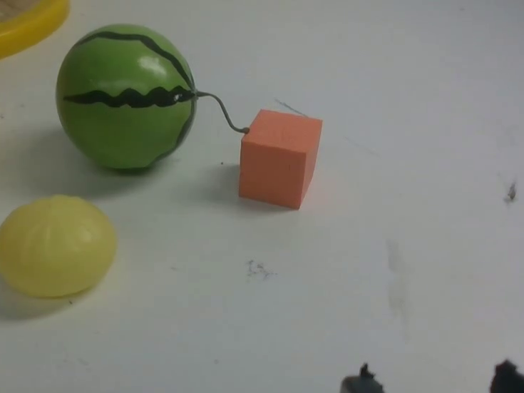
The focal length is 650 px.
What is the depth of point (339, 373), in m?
0.276
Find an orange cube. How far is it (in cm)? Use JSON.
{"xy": [281, 140], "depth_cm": 33.7}
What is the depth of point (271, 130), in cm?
34.5
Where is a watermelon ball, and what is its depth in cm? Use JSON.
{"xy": [125, 90], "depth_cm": 33.0}
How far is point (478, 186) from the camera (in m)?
0.363
